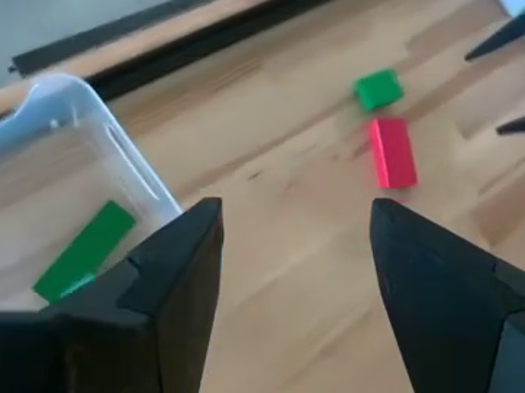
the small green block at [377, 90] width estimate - 4.2 cm
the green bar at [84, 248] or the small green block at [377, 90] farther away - The small green block
